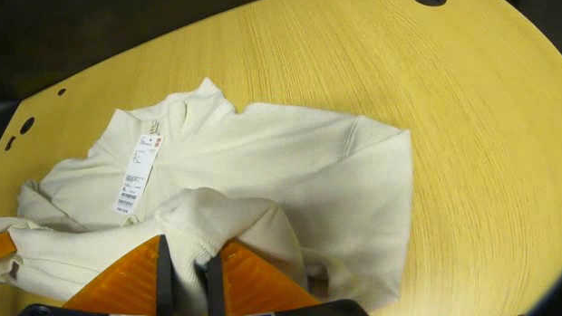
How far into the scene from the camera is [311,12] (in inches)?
16.48

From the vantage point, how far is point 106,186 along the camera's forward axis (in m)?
0.325

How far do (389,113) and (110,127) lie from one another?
37.8 cm

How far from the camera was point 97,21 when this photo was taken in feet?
1.256

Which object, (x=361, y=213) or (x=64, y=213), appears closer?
(x=361, y=213)

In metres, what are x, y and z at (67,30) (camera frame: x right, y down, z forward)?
(-0.369, -0.257, 0.369)

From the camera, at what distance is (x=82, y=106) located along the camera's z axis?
0.458 m

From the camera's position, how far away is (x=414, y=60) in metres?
0.320

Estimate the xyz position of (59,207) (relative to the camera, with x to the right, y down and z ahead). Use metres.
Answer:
(-0.301, 0.096, 0.322)

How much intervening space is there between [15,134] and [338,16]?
0.766m

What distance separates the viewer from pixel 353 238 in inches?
8.54

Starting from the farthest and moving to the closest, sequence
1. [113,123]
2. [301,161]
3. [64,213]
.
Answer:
[113,123]
[64,213]
[301,161]

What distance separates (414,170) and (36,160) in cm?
59.9

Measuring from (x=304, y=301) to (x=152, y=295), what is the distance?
0.053 metres

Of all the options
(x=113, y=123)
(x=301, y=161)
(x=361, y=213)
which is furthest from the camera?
(x=113, y=123)

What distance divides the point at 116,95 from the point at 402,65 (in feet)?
1.513

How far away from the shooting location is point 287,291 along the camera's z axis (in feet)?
0.329

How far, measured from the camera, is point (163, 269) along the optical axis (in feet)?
0.350

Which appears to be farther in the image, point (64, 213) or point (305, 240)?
point (64, 213)

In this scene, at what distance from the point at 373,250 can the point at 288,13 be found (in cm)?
41.7

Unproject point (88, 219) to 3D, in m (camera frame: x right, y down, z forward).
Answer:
(-0.234, 0.100, 0.307)

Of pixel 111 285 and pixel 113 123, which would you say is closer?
pixel 111 285

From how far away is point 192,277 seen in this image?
0.385 ft
